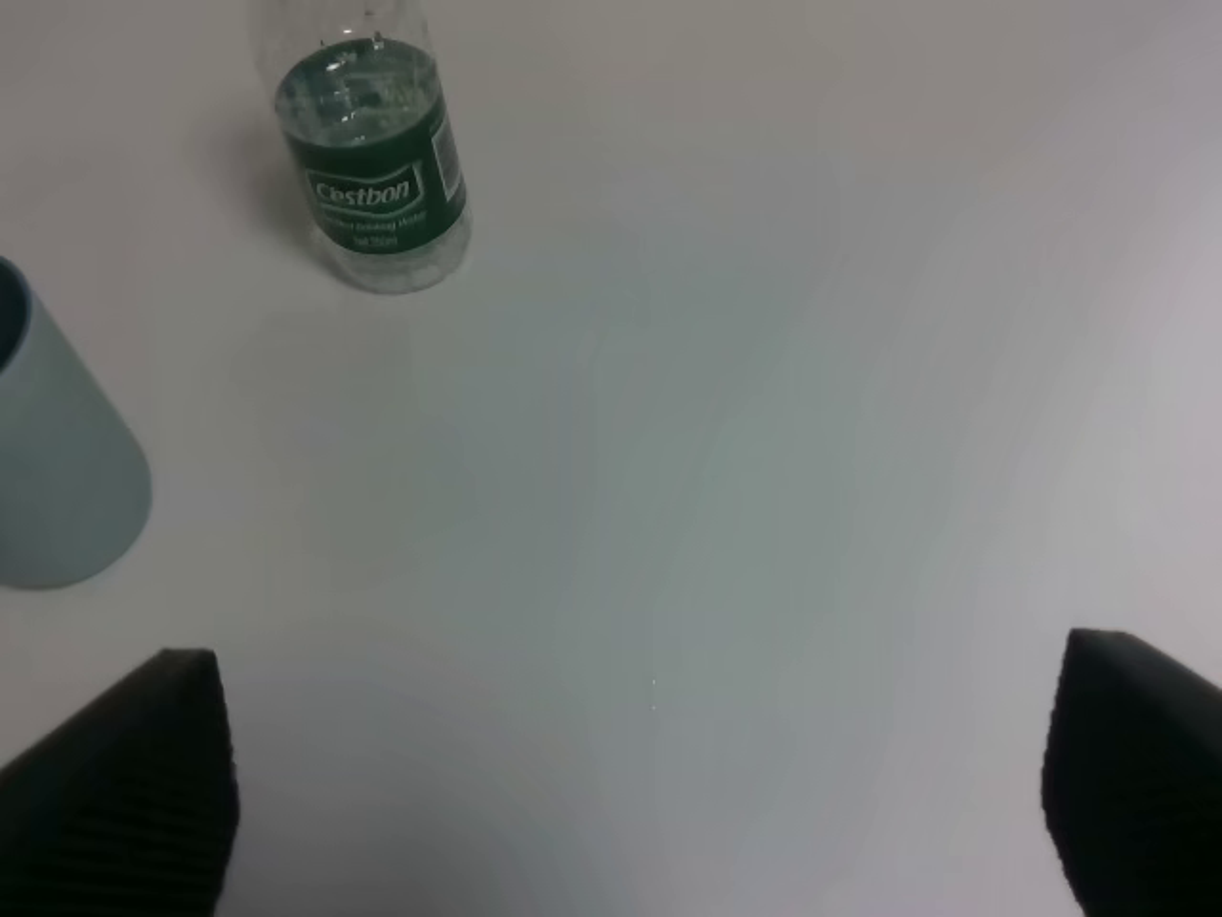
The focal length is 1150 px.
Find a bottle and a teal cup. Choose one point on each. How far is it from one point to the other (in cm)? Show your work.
Bottle: pixel (346, 65), depth ≈ 36.3 cm
Teal cup: pixel (73, 469), depth ≈ 33.9 cm
Difference in the image plane ≈ 14.6 cm
Depth difference = 36.3 - 33.9 = 2.4 cm
Straight-line distance = √(difference in the image plane² + depth difference²) = √(14.6² + 2.4²) = 14.8 cm
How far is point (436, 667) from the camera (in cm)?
35.7
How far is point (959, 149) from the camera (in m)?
0.484
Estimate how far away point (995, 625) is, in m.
0.355
